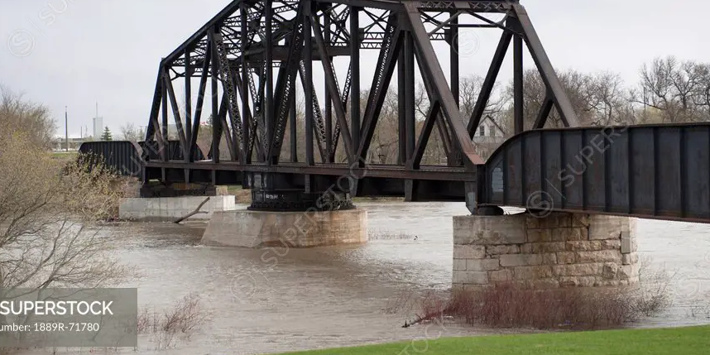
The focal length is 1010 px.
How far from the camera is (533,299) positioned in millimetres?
24086

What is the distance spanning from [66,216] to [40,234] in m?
1.10

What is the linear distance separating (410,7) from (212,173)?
2525 centimetres

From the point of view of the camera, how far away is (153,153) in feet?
229

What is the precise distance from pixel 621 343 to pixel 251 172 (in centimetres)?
3218

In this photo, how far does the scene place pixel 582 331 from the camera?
20.3 metres

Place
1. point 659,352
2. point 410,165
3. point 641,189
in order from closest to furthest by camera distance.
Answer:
point 659,352 → point 641,189 → point 410,165

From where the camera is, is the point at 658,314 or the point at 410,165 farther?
the point at 410,165

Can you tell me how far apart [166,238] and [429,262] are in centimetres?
2093

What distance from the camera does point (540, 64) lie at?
95.4 feet

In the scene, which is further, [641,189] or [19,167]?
[19,167]

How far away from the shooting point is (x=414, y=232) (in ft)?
169

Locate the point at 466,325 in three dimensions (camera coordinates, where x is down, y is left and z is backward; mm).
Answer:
(3395, -2551, -23143)

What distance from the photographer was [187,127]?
59.3 metres

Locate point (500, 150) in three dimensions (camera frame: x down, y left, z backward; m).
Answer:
(-0.73, -3.86, -26.80)

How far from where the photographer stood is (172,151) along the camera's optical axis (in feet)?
243

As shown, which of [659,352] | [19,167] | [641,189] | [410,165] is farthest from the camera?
[410,165]

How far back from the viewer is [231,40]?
54.3m

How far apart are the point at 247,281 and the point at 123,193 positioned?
42120 millimetres

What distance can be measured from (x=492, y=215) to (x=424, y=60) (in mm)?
5544

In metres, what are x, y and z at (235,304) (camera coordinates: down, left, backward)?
(3.57, 3.35, -28.47)

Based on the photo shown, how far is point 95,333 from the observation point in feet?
76.9

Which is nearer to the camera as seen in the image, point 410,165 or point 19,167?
point 19,167
